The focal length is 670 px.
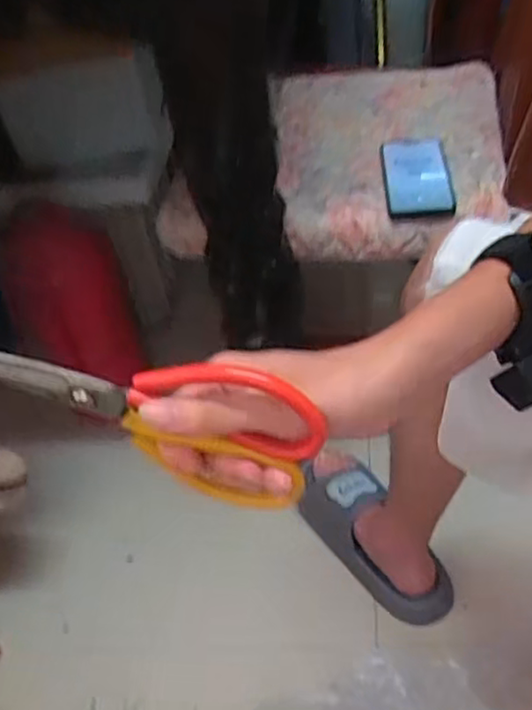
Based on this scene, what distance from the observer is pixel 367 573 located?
2.900 ft

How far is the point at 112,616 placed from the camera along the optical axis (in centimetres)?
95.1

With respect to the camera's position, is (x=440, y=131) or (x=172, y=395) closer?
(x=172, y=395)

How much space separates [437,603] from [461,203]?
509 mm

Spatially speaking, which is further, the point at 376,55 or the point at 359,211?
the point at 376,55

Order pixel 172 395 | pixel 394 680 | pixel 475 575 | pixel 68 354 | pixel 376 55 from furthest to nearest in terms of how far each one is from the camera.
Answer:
pixel 376 55 → pixel 68 354 → pixel 475 575 → pixel 394 680 → pixel 172 395

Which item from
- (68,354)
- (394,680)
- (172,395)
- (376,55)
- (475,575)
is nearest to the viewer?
(172,395)

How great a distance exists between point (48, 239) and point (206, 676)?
0.761 m

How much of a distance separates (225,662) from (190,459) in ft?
2.018

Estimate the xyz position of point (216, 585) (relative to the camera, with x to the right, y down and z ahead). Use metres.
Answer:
(-0.074, 0.343, 0.955)

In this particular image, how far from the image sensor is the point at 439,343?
0.371 m

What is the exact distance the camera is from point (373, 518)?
87.8 cm

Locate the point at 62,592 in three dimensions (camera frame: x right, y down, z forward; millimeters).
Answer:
(-308, 364, 998)

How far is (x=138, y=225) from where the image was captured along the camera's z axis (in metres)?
1.303

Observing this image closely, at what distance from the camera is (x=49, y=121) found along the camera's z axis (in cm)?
111.8

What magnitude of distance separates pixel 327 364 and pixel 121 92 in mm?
831

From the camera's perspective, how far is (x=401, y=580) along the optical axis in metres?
0.858

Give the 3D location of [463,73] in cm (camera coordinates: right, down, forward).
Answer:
(29.1, -40.1, 102.4)

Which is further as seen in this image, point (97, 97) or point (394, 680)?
point (97, 97)

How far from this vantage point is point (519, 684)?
0.723 meters

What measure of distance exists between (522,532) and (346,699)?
1.021 ft

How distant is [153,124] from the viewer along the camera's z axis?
112.0cm

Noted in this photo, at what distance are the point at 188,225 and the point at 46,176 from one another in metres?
0.483
